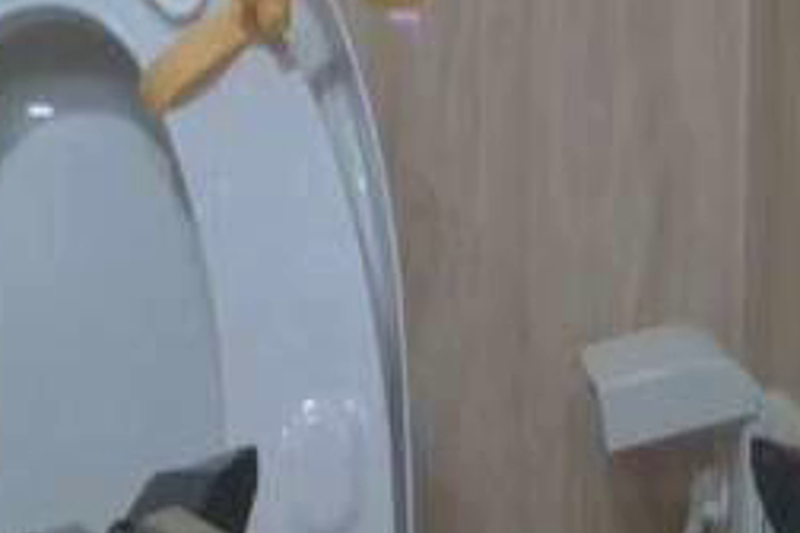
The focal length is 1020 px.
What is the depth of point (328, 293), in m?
0.495
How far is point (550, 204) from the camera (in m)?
0.841
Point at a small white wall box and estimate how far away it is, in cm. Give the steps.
Position in the image: (668, 382)
Endpoints: (597, 398), (739, 365)
Span in pixels = sqrt((739 - 597)^2 + (398 - 365)^2) = 146 px
Physical span: about 10.5 cm
Depth = focal length * physical span / span in pixels = 1020 * 10.5 / 146 = 73.4 cm
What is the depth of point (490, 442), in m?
0.834
